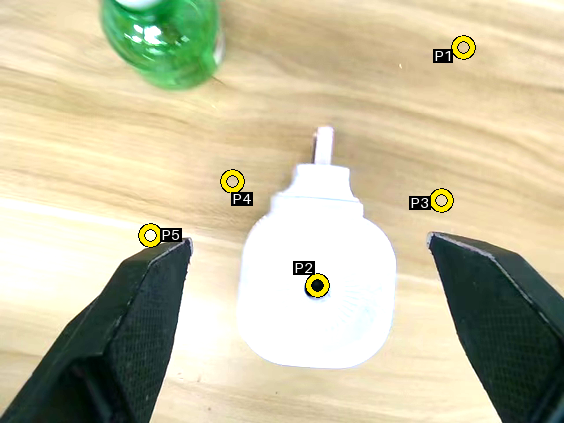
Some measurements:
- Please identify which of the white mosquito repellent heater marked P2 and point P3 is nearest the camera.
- the white mosquito repellent heater marked P2
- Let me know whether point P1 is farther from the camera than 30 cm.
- nope
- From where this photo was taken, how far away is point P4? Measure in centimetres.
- 16.0 cm
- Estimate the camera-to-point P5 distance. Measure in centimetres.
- 15.9 cm
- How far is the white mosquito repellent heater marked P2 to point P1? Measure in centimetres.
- 13.8 cm
